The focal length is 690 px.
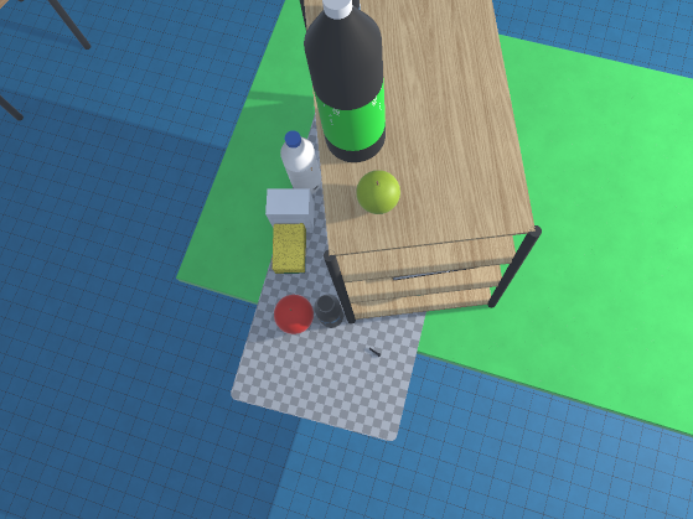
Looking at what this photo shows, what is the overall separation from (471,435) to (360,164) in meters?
1.451

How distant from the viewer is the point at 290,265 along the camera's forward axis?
1.400 meters

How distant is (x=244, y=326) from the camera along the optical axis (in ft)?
7.720

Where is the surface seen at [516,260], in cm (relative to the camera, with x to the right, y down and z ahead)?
(26.1, 0.2, 105.9)

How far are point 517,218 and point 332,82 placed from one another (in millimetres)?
333

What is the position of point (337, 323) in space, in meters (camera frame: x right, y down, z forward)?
(-0.017, 0.128, 1.377)

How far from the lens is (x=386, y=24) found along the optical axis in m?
1.046

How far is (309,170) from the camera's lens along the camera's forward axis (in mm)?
1369

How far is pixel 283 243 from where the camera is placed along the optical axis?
4.640 feet

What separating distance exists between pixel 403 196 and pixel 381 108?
0.452ft

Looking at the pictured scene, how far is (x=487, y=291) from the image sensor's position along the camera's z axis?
1.385m

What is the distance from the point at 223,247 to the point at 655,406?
0.911 meters

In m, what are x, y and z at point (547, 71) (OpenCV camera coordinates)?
(0.441, -0.414, 1.519)

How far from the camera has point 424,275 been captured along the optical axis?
1246 millimetres

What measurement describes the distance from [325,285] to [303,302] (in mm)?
89

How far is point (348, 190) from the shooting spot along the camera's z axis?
976 millimetres

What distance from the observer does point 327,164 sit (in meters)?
0.990
